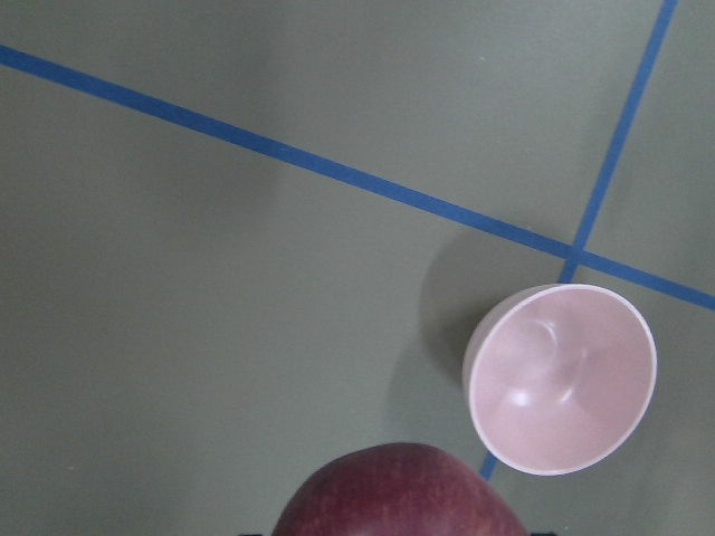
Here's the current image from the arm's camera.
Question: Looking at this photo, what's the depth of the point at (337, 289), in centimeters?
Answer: roughly 33.9 cm

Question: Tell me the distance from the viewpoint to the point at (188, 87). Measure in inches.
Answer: roughly 11.9 in

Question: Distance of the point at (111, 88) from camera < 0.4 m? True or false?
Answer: true

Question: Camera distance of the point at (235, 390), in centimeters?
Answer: roughly 34.0 cm

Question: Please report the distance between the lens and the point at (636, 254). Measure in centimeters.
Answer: roughly 37.1 cm

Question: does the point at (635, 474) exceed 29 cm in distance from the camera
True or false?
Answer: true

